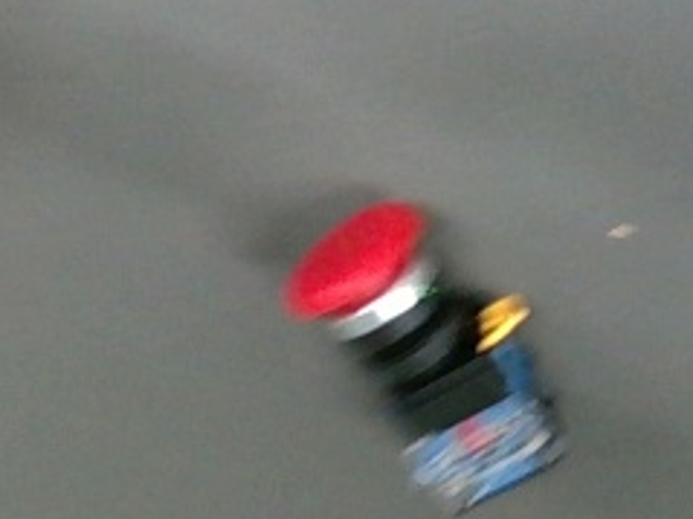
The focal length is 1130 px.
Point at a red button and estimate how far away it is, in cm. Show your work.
Position in the image: (360, 259)
Edges: (302, 318), (412, 207)
Span in pixels = sqrt((412 - 302)^2 + (318 - 207)^2) = 156 px
Physical span: about 4.0 cm
Depth = focal length * physical span / span in pixels = 1130 * 4.0 / 156 = 29.0 cm
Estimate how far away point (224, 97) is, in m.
0.290
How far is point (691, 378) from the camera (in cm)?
31.1
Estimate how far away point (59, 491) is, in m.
0.340
